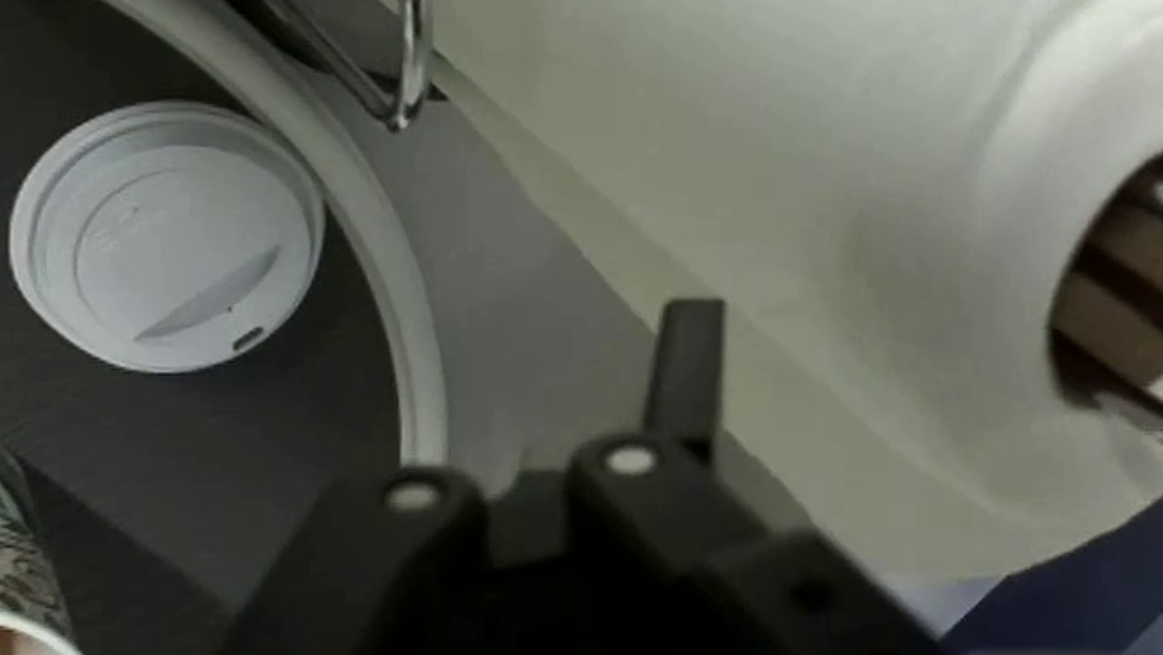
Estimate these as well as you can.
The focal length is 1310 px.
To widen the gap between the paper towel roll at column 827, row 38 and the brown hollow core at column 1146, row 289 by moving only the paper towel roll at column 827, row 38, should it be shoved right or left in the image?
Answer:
Left
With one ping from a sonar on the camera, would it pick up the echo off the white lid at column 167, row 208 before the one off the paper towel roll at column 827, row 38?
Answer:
No
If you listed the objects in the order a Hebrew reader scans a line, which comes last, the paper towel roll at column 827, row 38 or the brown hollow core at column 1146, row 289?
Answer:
The paper towel roll
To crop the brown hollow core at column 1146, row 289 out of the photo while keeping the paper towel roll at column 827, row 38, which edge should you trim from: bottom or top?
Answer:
Bottom
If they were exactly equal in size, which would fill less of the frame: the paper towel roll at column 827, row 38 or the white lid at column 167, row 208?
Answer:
The white lid
